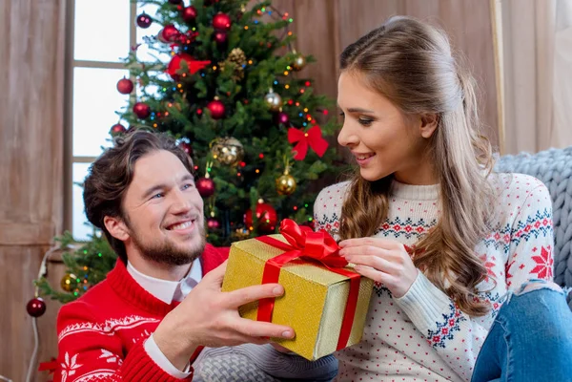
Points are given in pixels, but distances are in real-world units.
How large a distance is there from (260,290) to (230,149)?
4.63 ft

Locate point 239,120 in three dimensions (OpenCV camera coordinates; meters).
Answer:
(-0.18, -0.27, 2.44)

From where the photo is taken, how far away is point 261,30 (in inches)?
104

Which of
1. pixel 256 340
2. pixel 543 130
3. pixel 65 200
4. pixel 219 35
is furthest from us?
pixel 65 200

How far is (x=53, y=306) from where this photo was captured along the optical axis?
10.5ft

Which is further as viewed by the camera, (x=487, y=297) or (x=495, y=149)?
(x=495, y=149)

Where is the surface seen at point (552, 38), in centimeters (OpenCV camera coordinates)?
(85, -48, 201)

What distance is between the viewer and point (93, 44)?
11.4ft

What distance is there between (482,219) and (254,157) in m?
1.38

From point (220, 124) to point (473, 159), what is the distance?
1336mm

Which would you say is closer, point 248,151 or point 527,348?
point 527,348

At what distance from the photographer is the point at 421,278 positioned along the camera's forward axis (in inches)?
46.3

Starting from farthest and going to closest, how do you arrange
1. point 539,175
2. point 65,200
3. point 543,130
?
point 65,200 → point 543,130 → point 539,175

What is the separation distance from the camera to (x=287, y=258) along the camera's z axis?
108 centimetres

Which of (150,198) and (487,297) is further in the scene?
(150,198)

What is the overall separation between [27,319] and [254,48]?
1783mm

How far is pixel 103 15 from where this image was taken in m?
3.48

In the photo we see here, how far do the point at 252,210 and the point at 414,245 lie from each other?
118cm

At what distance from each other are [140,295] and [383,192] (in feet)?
2.13

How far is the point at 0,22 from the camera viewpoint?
3.16 meters

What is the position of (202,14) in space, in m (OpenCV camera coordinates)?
(-0.34, -0.72, 2.60)

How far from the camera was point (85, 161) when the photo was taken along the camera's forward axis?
3.45 metres

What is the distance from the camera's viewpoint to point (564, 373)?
88cm
